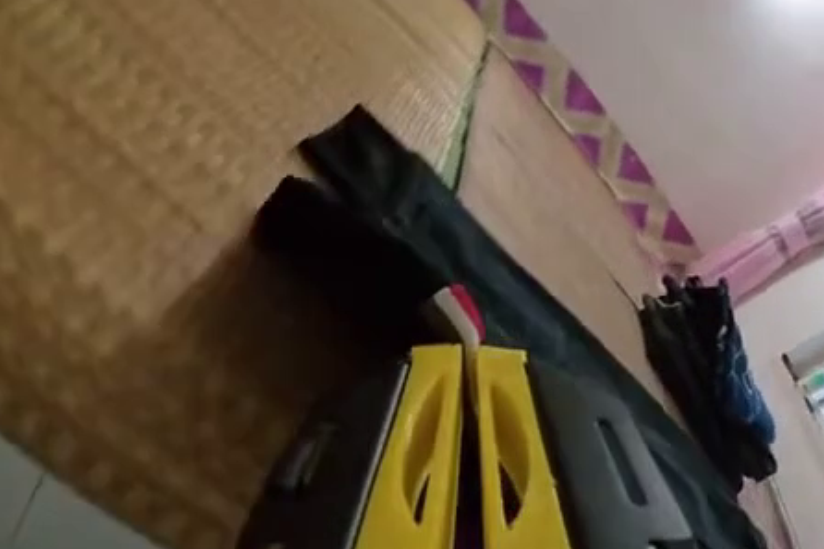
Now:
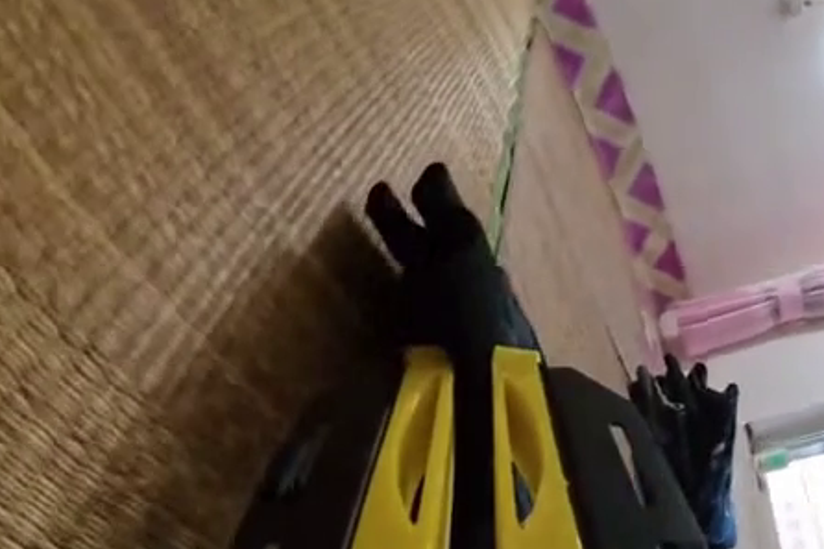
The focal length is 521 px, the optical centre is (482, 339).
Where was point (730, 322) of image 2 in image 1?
[744, 269]
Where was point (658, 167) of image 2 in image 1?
[637, 145]
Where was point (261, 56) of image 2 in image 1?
[283, 48]
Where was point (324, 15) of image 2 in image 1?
[311, 33]
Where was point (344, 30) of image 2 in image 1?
[325, 40]
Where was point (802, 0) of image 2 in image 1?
out of view
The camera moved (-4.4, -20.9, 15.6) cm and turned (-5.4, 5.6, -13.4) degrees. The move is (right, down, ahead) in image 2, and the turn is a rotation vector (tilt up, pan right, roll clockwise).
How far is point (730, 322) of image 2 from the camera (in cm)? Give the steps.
In image 1: (744, 269)
Lens distortion: too large to triangulate
Depth ≈ 223.4 cm
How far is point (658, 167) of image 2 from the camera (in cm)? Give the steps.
In image 1: (637, 145)
Lens distortion: too large to triangulate
Depth ≈ 218.2 cm
